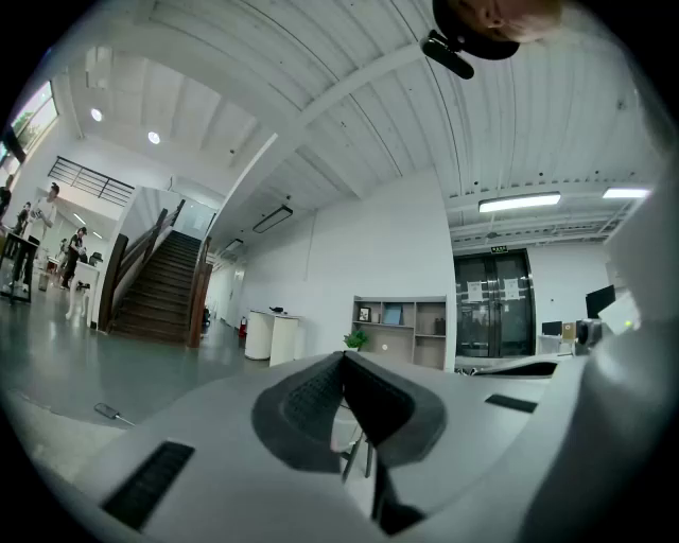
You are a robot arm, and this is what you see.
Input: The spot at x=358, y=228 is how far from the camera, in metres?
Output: About 2.04m.
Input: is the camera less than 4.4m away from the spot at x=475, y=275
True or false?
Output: True.
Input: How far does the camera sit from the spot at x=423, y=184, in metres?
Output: About 1.60m.
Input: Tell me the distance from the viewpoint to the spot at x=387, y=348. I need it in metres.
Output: About 1.41m.
